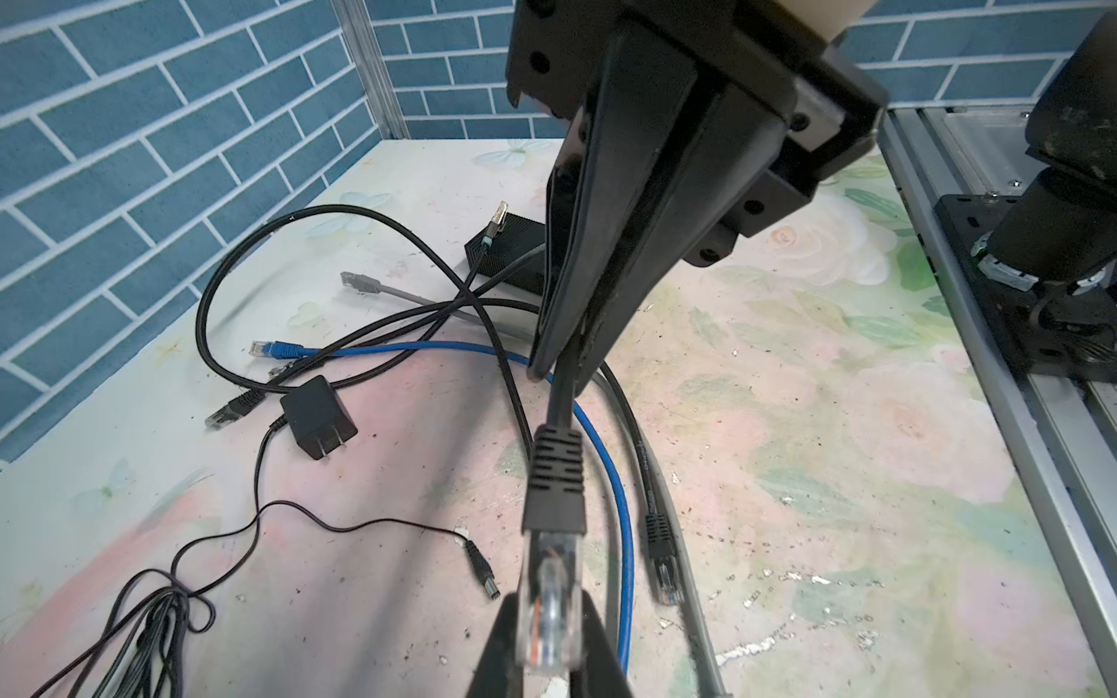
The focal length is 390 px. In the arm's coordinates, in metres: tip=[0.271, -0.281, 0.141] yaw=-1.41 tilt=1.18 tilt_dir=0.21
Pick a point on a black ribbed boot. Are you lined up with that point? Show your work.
Black ribbed boot: pixel (555, 483)
Going straight down, the gripper lands at: (539, 608)
Gap right in the image ~ 0.007 m
Gap up in the image ~ 0.015 m
Image right, in the arm's axes = (cos(yaw), sin(yaw)) = (cos(-1.41), sin(-1.41)) = (0.160, -0.987)
Image up, in the arm's axes = (-sin(yaw), cos(yaw)) = (0.987, 0.160)
Move = gap right * image right + gap up * image up = 0.007 * (0.160, -0.987) + 0.015 * (0.987, 0.160) = (0.016, -0.005) m
New position = tip + move = (0.271, -0.281) + (0.016, -0.005) = (0.287, -0.286) m
Distance to move = sqrt(0.016**2 + (-0.005)**2) = 0.017 m
Lined up (within 0.02 m)? 0.017 < 0.02, so yes
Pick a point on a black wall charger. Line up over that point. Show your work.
Black wall charger: pixel (318, 417)
Going straight down, the gripper lands at: (539, 608)
Gap right in the image ~ -0.173 m
Gap up in the image ~ 0.145 m
Image right, in the arm's axes = (cos(yaw), sin(yaw)) = (cos(-1.41), sin(-1.41)) = (0.160, -0.987)
Image up, in the arm's axes = (-sin(yaw), cos(yaw)) = (0.987, 0.160)
Move = gap right * image right + gap up * image up = -0.173 * (0.160, -0.987) + 0.145 * (0.987, 0.160) = (0.115, 0.194) m
New position = tip + move = (0.271, -0.281) + (0.115, 0.194) = (0.386, -0.087) m
Distance to move = sqrt(0.115**2 + 0.194**2) = 0.226 m
Already lined up (within 0.02 m)? 0.226 >= 0.02, so no
